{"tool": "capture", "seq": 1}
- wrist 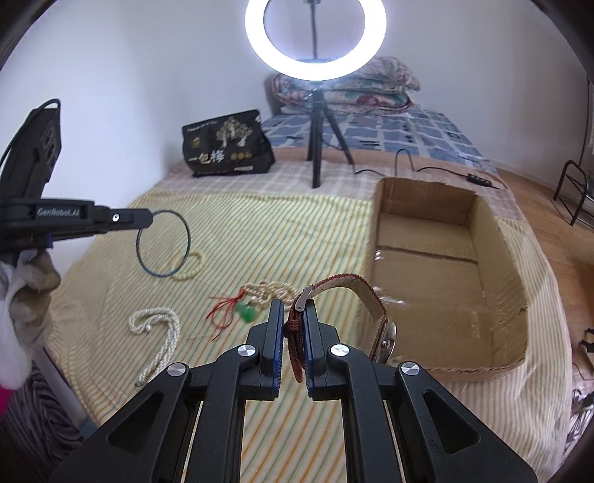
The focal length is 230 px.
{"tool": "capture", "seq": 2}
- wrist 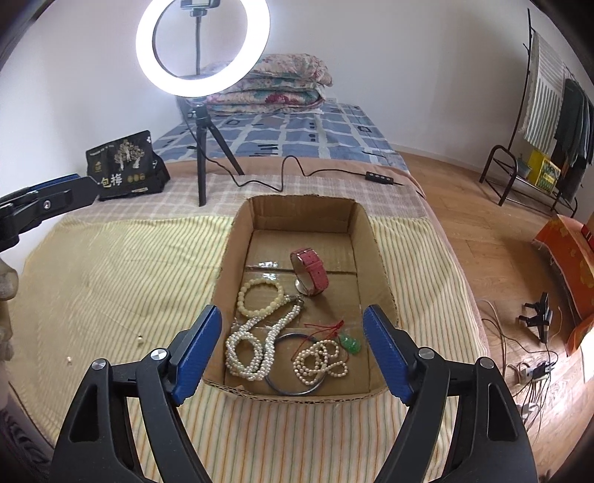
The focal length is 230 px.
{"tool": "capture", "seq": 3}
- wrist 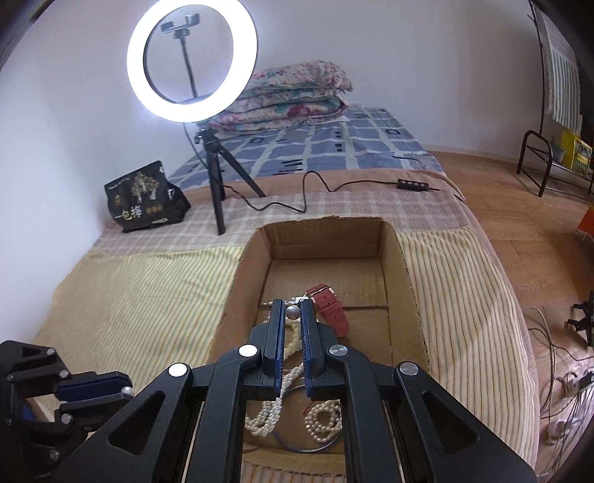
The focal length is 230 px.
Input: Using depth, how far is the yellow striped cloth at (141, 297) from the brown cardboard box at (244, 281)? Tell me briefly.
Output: Roughly 8.8 inches in a straight line.
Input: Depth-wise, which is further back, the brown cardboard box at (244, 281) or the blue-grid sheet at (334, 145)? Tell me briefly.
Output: the blue-grid sheet
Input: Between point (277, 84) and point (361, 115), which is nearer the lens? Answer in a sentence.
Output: That would be point (277, 84).
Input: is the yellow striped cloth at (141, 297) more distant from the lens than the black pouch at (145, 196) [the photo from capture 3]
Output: No.
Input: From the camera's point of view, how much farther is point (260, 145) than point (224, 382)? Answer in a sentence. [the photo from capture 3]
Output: Point (260, 145) sits 30.5 inches further back.
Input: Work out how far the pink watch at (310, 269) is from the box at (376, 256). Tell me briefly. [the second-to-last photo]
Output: approx 3.1 inches
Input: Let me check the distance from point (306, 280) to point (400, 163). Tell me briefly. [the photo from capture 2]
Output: Close to 21.4 inches.
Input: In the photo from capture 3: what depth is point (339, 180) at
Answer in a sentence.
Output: It's 18.8 inches away.
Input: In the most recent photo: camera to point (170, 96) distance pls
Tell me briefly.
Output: Depth: 12.2 inches.
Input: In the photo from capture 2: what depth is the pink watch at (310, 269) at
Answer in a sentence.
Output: I'd estimate 9.5 inches.
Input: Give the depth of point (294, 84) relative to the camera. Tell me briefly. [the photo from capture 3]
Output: Depth: 32.4 inches.
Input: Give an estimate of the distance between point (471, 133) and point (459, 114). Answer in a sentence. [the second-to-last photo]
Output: It's about 8.1 inches.
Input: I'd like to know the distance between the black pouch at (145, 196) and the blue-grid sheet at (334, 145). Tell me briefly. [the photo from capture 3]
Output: Close to 23.6 inches.
